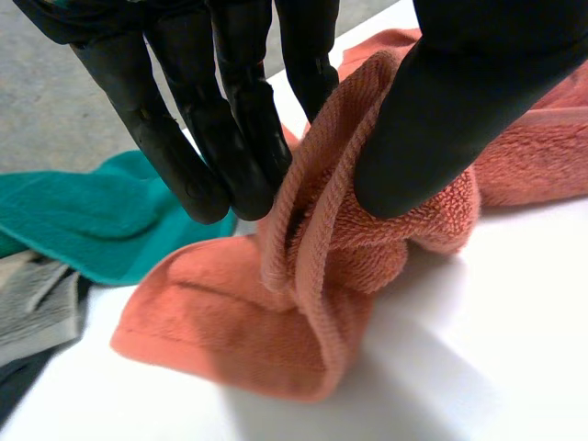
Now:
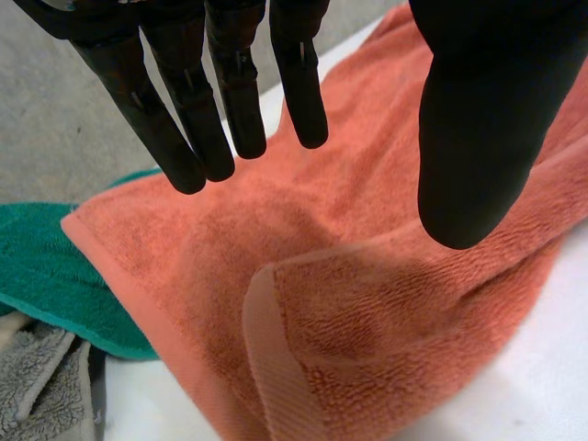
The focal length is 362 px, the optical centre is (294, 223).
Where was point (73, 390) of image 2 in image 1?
[64, 298]
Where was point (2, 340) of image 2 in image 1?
[16, 266]
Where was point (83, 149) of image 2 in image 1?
[88, 132]
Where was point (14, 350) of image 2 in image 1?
[25, 271]
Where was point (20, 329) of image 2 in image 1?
[30, 260]
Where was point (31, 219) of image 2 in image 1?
[41, 183]
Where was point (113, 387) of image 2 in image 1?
[93, 303]
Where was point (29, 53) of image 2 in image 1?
[45, 48]
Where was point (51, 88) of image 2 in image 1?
[63, 79]
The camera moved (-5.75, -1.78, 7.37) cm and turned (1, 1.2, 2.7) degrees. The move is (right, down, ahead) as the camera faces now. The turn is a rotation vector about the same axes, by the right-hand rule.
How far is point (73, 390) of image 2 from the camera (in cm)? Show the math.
Match in image 1: (64, 298)
Lens distortion: small
Corrected for the turn = (64, 298) rotated by (-1, -1.2, -2.7) degrees = (56, 317)
Disparity in y = 317 − 390 = -73 px
Pixels from centre = 317 − 223 = 94 px
Depth = (focal length × move down − pixels from centre × move ahead) / disparity = (362 × (-1.78) − 94 × 7.37) / (-73) = (-644.36 − 692.78) / (-73) = -1337.14 / (-73) = 18.3 cm
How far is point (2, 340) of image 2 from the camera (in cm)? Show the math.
Match in image 1: (16, 266)
Lens distortion: small
Corrected for the turn = (16, 266) rotated by (-1, -1.2, -2.7) degrees = (6, 287)
Disparity in y = 287 − 340 = -53 px
Pixels from centre = 287 − 223 = 64 px
Depth = (focal length × move down − pixels from centre × move ahead) / disparity = (362 × (-1.78) − 64 × 7.37) / (-53) = (-644.36 − 471.68) / (-53) = -1116.04 / (-53) = 21.1 cm
